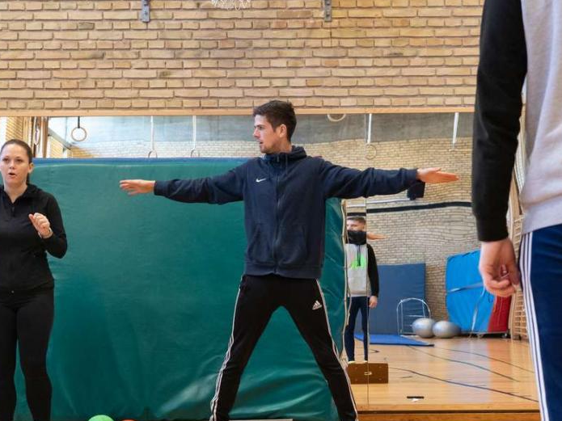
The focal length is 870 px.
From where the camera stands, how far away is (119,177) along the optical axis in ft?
16.6

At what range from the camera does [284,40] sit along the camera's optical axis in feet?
20.5

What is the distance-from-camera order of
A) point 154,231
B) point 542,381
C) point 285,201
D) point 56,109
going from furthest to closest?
1. point 56,109
2. point 154,231
3. point 285,201
4. point 542,381

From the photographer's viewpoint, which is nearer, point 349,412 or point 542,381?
point 542,381

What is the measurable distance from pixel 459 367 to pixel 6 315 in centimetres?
571

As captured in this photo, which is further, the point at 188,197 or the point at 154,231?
the point at 154,231

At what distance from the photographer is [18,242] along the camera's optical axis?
429 cm

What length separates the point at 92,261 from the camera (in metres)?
4.98

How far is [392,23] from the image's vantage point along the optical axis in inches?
247

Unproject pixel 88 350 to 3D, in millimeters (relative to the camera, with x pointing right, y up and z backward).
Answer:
(-1081, -787, -4869)

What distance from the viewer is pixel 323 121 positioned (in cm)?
1631

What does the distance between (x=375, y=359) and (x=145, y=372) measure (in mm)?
5732

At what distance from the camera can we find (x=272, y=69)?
6.23 m

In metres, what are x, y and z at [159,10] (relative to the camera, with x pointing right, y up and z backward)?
(-0.86, 1.41, -6.30)

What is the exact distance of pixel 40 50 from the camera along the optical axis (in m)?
6.25

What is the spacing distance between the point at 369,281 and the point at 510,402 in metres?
3.26

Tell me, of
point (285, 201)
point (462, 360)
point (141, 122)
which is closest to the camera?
point (285, 201)

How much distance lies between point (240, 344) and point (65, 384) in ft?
4.22

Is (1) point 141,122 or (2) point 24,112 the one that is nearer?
(2) point 24,112

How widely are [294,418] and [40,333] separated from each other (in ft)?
4.90

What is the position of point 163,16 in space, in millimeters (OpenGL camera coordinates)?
(-826, 1361, -6292)

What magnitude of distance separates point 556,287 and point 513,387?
17.6 ft

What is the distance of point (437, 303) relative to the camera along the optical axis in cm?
1638
